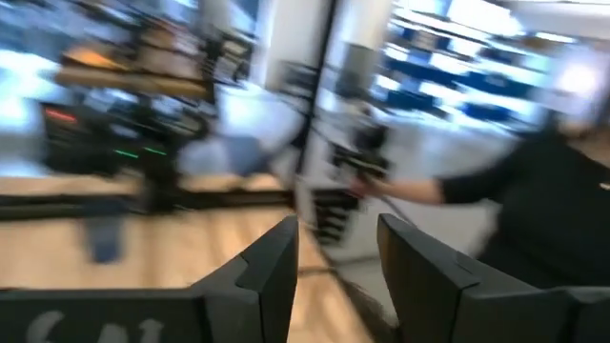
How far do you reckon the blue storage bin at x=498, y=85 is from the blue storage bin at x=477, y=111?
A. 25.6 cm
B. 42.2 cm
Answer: B
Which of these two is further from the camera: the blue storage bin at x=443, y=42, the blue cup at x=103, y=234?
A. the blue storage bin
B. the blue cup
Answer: A
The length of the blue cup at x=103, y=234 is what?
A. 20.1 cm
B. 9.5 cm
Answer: B
